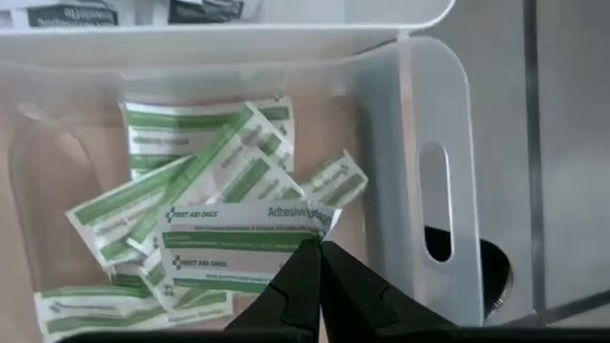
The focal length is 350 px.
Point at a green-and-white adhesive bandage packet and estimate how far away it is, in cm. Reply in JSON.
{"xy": [337, 184], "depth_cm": 20.0}
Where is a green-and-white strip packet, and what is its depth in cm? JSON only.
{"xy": [171, 130], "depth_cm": 17.0}
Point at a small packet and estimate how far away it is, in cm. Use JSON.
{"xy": [79, 310], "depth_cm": 16.1}
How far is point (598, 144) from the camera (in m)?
1.514
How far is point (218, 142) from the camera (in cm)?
16.9
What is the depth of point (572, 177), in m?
1.478
